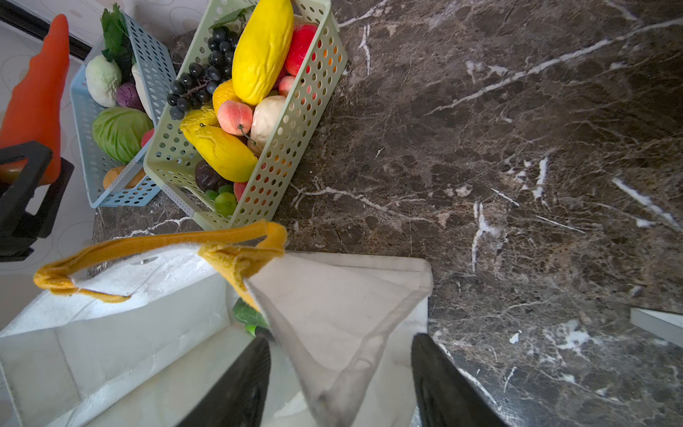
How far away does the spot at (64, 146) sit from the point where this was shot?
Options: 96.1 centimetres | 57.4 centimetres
57.4 centimetres
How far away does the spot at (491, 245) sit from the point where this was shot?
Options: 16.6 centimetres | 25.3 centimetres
25.3 centimetres
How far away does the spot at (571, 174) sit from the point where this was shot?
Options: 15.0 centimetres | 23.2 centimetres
23.2 centimetres
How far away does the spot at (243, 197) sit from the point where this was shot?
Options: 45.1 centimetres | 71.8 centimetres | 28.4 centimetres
28.4 centimetres
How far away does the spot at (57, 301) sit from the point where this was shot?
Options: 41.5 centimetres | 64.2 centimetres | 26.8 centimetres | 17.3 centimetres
17.3 centimetres
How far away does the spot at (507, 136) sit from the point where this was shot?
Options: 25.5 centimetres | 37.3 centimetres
25.5 centimetres
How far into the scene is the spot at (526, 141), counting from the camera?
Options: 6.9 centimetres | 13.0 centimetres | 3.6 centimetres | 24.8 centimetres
24.8 centimetres
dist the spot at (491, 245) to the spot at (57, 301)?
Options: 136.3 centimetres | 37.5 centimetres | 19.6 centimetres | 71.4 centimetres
37.5 centimetres
